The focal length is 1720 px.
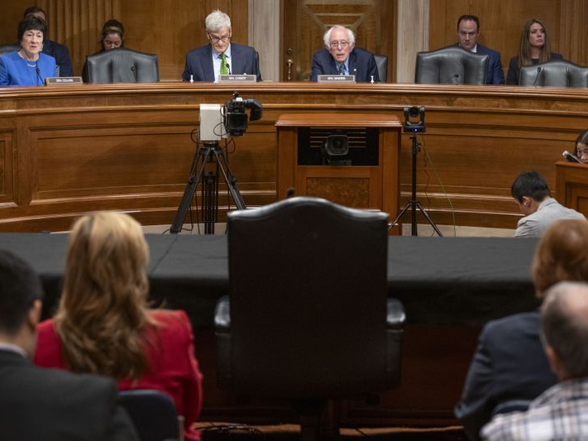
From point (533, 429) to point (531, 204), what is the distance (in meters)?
4.96

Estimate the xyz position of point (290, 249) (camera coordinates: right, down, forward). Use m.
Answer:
(-0.01, 0.08, 4.92)

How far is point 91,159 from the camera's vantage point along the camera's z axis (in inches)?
478

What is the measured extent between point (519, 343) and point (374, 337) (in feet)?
3.76

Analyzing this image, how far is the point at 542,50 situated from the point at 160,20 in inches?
162

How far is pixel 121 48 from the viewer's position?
13.5 metres

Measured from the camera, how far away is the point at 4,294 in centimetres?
336

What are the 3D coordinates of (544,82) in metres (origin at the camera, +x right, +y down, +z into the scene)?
(1.95, -1.07, 13.38)

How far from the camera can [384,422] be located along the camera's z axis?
20.0 ft

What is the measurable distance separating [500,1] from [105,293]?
43.8ft

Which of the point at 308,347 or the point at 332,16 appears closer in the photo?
the point at 308,347

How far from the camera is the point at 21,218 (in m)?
11.8

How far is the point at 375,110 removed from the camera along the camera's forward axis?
12.4m

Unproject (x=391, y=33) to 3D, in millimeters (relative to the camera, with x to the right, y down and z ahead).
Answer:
(985, -1887, 17395)

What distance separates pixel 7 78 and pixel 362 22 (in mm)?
5557

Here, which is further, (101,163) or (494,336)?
(101,163)

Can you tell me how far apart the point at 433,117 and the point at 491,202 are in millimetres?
747

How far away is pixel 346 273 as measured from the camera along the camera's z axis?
495cm

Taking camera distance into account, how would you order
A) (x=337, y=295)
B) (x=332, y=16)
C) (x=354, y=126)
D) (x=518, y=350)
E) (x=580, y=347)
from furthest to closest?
(x=332, y=16)
(x=354, y=126)
(x=337, y=295)
(x=518, y=350)
(x=580, y=347)

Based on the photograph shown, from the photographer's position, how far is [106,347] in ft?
13.0

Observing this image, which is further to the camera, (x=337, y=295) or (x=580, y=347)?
(x=337, y=295)

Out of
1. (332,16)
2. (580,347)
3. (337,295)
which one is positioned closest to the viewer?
(580,347)

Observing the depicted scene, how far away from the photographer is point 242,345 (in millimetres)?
5053
